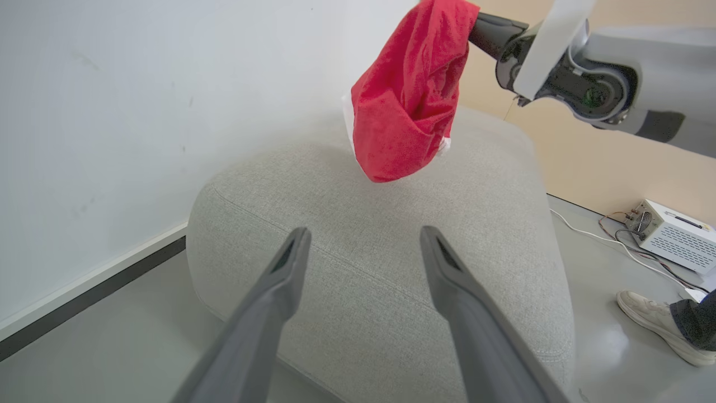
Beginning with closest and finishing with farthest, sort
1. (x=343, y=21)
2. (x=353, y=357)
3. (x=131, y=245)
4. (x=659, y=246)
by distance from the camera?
1. (x=353, y=357)
2. (x=131, y=245)
3. (x=343, y=21)
4. (x=659, y=246)

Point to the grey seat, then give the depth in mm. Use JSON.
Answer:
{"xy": [391, 263], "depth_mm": 319}

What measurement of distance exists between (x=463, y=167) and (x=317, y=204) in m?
0.290

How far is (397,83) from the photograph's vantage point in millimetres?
253

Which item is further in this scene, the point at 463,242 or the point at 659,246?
the point at 659,246

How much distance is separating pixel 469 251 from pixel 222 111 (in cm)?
60.3

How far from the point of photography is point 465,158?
0.536 metres

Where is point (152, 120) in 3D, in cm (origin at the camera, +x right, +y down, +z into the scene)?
(-38.0, -17.2, 49.5)

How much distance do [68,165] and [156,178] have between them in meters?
0.149

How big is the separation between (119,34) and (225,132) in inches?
10.86

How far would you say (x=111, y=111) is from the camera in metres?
0.431

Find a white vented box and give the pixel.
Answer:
(671, 234)

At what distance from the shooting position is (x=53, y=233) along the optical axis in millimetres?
423

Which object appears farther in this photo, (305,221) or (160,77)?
(160,77)

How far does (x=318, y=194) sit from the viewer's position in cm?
37.9

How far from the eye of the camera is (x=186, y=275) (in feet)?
2.057

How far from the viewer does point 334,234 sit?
339 mm

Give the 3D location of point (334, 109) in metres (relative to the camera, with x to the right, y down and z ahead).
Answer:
(-0.090, -0.407, 1.069)

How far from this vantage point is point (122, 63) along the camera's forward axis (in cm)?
41.5
